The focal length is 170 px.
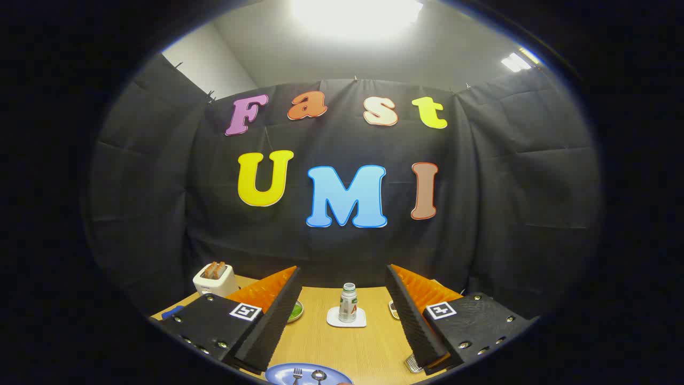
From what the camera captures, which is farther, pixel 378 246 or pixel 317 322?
pixel 378 246

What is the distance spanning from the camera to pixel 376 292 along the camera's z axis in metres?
0.697

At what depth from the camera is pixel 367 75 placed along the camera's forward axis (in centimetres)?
129.0

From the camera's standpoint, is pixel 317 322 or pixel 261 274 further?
pixel 261 274

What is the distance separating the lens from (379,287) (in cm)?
74.6

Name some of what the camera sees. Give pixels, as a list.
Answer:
- blue plate [278,371]

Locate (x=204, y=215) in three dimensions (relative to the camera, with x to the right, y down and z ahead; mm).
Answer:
(-788, 104, 734)

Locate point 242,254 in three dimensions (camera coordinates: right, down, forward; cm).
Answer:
(-52.8, 31.9, 73.7)

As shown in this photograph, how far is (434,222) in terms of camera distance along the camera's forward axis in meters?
0.760

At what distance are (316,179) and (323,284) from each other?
1.851ft

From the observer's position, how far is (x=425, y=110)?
2.515 ft

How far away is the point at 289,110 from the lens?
2.462 feet

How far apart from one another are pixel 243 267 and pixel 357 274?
0.585 m

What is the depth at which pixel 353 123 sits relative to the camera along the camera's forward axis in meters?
0.756

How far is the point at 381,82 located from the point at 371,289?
1255 mm

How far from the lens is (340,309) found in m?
0.470

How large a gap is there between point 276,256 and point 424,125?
3.420 feet
